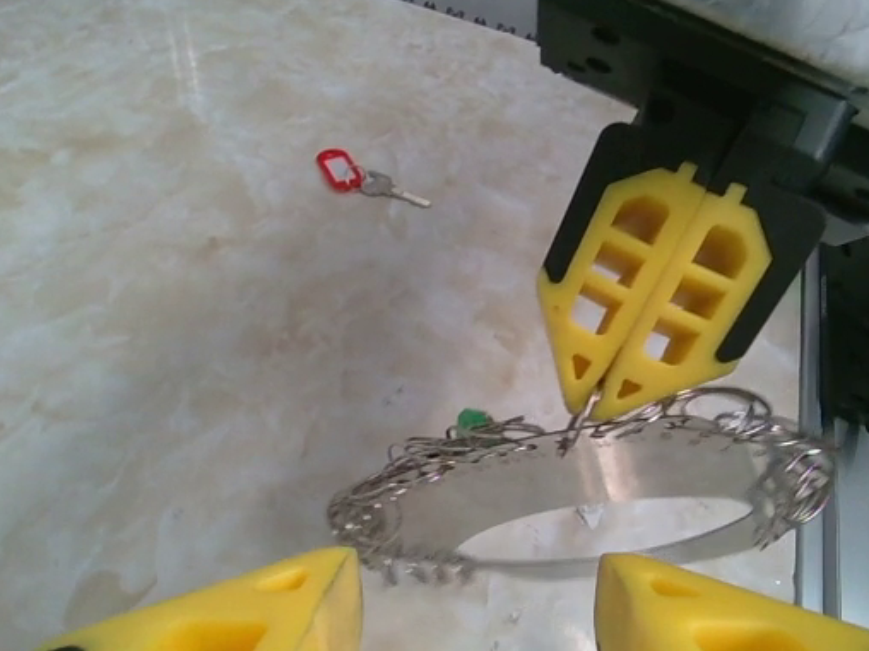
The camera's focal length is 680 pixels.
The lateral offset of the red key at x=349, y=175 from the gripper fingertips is nine centimetres left.
